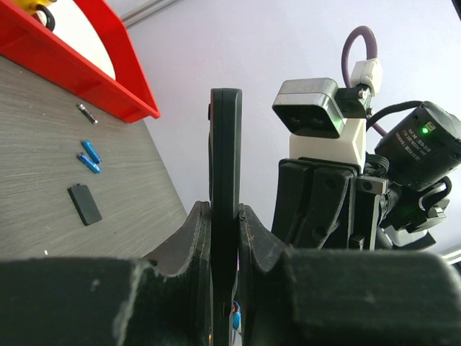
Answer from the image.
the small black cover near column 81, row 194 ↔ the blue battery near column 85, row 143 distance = 103 millimetres
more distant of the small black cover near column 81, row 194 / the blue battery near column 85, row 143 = the blue battery
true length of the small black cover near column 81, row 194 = 59 millimetres
